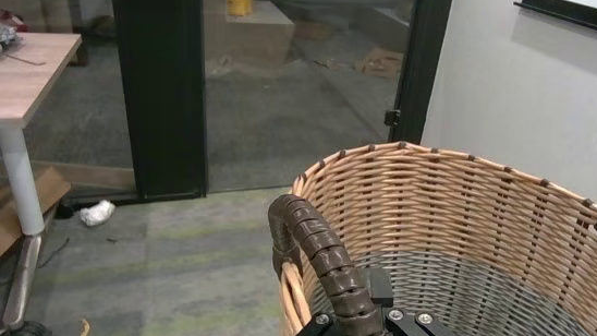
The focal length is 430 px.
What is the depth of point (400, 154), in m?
0.33
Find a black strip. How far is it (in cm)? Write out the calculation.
Pixel: (431, 9)
Edge pixels: (415, 8), (448, 15)
Size in the image = √((448 - 415)² + (15 - 8)²) = 34 px
Real size ≈ 15.4 cm
Depth = focal length · real size / size in the image = 430 · 15.4 / 34 = 194.8 cm
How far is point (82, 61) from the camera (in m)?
1.52
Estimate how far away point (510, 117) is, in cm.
159.3
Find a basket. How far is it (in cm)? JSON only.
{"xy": [485, 247], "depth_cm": 33.9}
